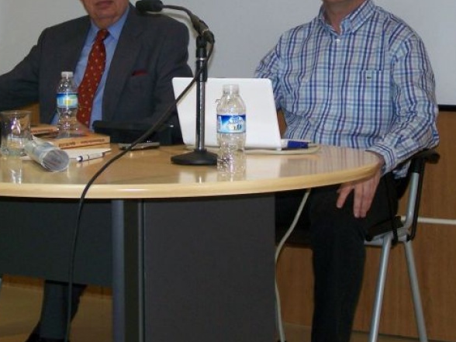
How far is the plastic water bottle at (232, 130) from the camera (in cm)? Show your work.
Edge pixels: (231, 84), (231, 175)
Actual size ≈ 20.8 cm
Size in the image = 175 - 84 = 91 px
Focal length ≈ 850 px
Distance from the camera = focal length · actual size / size in the image = 850 · 20.8 / 91 = 194.3 cm
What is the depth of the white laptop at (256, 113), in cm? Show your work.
Edge pixels: (176, 112), (277, 113)
Actual size ≈ 26.1 cm
Size in the image = √((277 - 176)² + (113 - 112)²) = 101 px
Distance from the camera = focal length · actual size / size in the image = 850 · 26.1 / 101 = 219.7 cm
